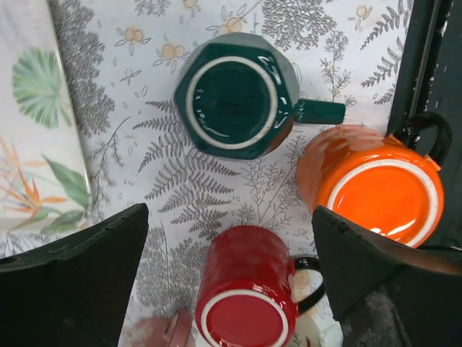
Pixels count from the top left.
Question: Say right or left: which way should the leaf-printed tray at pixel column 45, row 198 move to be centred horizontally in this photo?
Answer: right

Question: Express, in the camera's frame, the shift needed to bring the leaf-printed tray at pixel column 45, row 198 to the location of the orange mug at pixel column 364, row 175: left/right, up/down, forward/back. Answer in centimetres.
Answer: right: 28.3 cm; up: 2.4 cm; back: 12.2 cm

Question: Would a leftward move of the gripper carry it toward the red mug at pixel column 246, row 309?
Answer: no

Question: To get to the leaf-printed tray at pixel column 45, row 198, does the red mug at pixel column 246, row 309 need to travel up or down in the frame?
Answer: up

